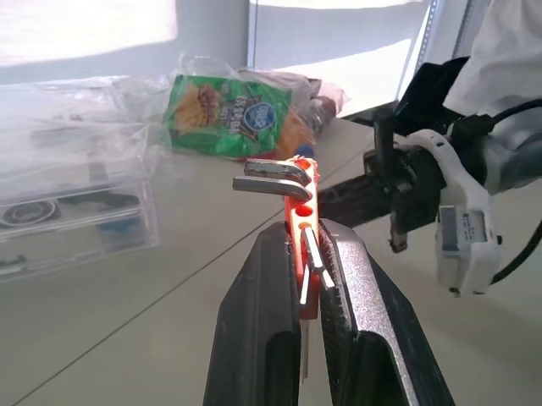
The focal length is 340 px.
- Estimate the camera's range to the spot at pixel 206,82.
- The camera is 0.560 m from the spot at pixel 206,82.
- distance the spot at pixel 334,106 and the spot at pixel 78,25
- roughly 0.530 m
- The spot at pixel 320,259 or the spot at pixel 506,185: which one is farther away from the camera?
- The spot at pixel 506,185, by depth.
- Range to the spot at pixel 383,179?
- I'd estimate 0.239 m.
